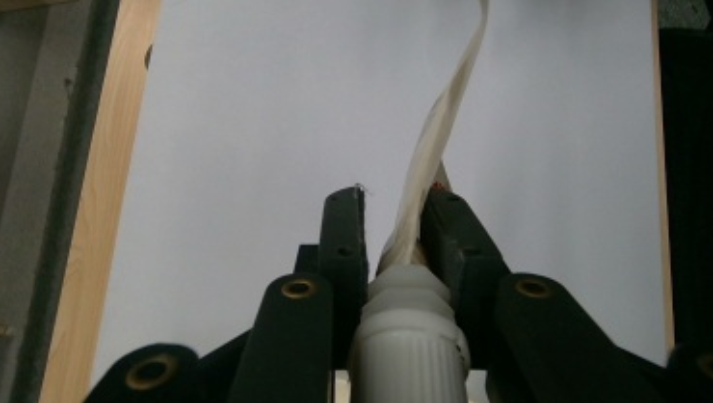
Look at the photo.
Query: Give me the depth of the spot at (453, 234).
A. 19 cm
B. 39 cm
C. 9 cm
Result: C.
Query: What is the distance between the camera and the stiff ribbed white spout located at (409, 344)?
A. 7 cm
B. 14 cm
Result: A.
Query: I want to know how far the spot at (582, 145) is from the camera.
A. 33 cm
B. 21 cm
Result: A.
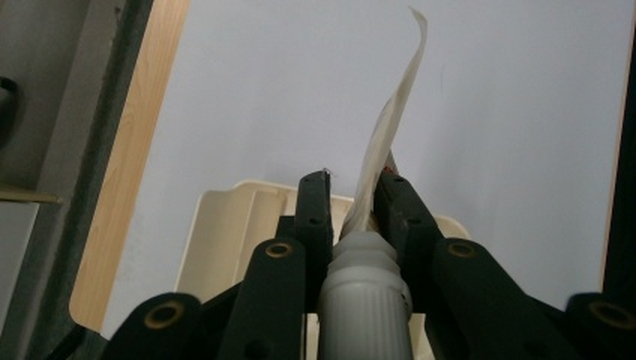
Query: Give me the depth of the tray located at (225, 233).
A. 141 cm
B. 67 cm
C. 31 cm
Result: C.
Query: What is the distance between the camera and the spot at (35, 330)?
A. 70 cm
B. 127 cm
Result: B.
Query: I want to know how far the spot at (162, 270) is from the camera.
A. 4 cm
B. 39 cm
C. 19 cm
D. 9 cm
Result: B.
